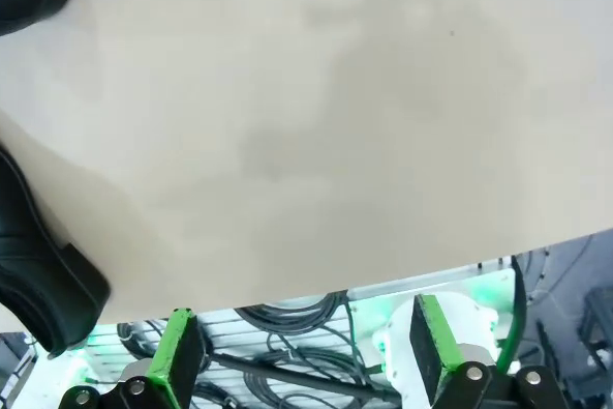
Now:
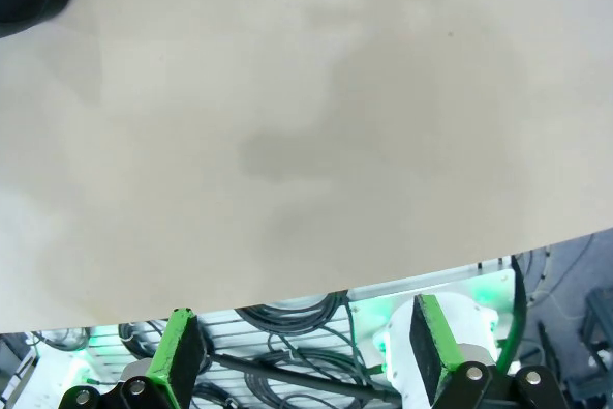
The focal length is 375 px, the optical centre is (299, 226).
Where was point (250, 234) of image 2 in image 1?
[250, 233]
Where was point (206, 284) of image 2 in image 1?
[205, 283]
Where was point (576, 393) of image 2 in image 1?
[575, 393]
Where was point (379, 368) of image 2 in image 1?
[379, 367]
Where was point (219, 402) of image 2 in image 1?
[218, 401]
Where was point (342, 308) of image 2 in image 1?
[342, 307]
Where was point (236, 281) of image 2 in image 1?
[235, 280]
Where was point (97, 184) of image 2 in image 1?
[96, 183]
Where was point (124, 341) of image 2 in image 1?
[123, 340]
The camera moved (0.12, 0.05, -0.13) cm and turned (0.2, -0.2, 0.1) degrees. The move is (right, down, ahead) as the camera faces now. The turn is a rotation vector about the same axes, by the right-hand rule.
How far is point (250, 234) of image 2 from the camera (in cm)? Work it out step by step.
Match in image 1: (250, 233)
Lens distortion: small
Without the rotation = (250, 233) rotated by (-0.2, 0.2, -0.1) degrees = (251, 234)
Parallax in x = 251 - 250 = 1 px, too small to triangulate
Depth by eye ≈ 30.2 cm
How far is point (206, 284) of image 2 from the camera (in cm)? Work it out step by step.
Match in image 1: (205, 283)
Lens distortion: small
Without the rotation = (205, 283) rotated by (-0.2, 0.2, -0.1) degrees = (206, 284)
Parallax in x = 206 - 206 = 0 px, too small to triangulate
Depth by eye ≈ 34.1 cm
